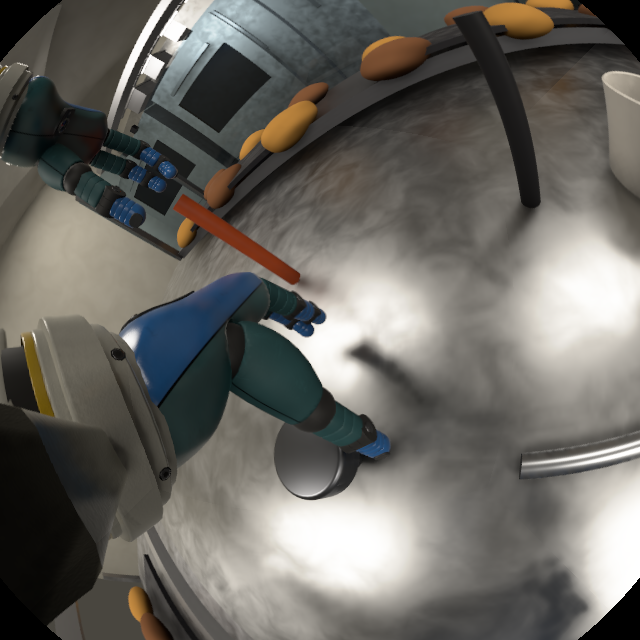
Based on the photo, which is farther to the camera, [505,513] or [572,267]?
[572,267]

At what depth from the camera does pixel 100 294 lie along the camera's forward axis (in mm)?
2070

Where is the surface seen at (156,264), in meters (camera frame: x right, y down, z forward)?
(-2.123, -0.721, 2.677)

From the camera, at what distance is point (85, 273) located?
192.6 centimetres

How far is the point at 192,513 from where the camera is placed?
0.282m

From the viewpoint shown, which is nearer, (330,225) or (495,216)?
(495,216)

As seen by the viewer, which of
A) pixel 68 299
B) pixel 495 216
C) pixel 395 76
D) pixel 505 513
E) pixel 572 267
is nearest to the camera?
pixel 505 513

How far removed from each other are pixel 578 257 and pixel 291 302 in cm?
21.6

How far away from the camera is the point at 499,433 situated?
0.112m

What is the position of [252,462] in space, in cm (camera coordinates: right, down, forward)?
(-7.7, 16.2, 24.3)

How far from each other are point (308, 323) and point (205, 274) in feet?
2.021

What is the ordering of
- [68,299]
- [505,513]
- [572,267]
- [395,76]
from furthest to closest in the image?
[68,299] > [395,76] > [572,267] > [505,513]

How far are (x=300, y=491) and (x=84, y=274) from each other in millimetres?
3316

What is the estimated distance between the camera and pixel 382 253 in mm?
240

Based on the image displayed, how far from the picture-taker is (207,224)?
0.761ft

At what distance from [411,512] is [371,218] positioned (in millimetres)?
292

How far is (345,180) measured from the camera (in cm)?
35.6

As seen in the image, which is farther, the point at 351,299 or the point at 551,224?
the point at 351,299

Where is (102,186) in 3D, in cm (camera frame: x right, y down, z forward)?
(-13.3, -8.2, 9.4)

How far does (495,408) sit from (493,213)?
0.162 metres

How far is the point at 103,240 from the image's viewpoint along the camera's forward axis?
2.113 meters

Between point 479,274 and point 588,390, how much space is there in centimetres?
11.8

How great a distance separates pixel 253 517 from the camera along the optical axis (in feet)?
0.675
